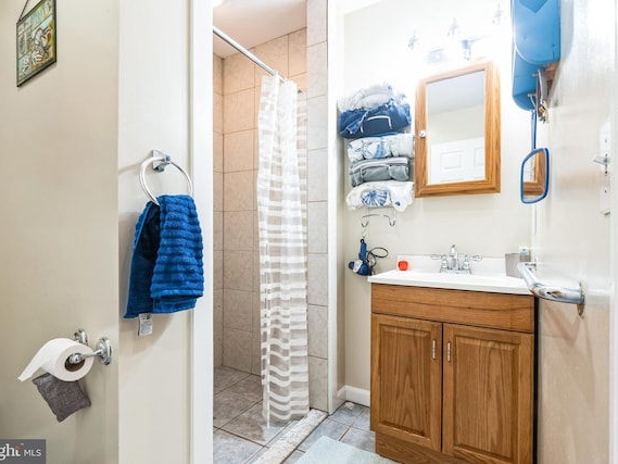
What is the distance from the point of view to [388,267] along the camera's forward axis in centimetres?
193

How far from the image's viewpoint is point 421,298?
4.70 ft

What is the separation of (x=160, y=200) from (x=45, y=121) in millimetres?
614

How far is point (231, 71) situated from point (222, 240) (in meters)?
1.43

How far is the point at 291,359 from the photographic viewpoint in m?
1.84

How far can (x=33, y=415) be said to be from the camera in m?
1.09

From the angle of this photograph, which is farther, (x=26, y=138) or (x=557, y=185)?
(x=26, y=138)

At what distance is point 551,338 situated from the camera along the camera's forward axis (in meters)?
0.98

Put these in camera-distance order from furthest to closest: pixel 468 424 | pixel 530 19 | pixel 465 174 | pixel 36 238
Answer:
pixel 465 174 → pixel 468 424 → pixel 36 238 → pixel 530 19

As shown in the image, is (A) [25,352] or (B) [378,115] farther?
(B) [378,115]

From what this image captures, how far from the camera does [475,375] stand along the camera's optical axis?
1295 millimetres

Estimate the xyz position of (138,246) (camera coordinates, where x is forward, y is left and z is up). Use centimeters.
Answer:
(79, 43, -4)

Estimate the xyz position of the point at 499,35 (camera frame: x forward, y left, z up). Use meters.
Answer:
(1.62, -1.02, 1.05)

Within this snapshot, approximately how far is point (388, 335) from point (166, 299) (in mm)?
1097

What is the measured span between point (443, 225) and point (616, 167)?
1.48m

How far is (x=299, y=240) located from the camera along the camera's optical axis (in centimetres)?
190

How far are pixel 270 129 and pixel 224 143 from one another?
98 cm

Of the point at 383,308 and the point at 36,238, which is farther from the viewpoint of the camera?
the point at 383,308

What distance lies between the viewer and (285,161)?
186cm

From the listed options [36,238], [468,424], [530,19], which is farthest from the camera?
[468,424]

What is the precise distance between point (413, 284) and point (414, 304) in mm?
98

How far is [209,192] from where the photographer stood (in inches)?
40.8

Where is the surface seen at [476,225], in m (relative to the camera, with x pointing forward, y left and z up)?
(1.69, -0.94, 0.04)
